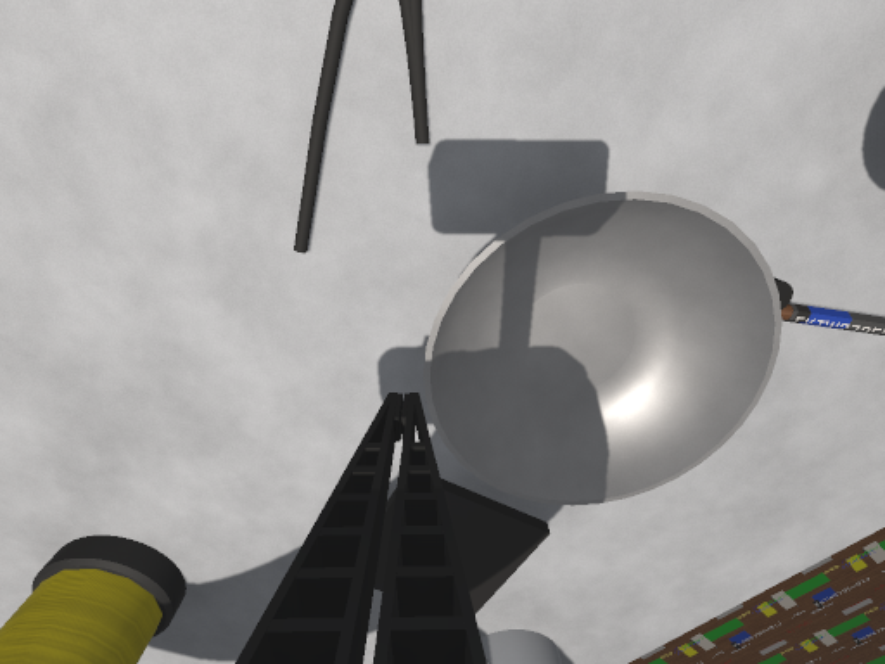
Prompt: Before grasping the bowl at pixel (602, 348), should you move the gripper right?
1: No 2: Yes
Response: 2

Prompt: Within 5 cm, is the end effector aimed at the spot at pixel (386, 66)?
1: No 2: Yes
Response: 1

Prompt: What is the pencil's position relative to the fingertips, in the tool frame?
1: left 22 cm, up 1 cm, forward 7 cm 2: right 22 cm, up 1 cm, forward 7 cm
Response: 2

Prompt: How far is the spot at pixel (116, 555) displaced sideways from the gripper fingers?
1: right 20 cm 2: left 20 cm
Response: 2

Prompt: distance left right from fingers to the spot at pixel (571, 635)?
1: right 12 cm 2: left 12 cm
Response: 1

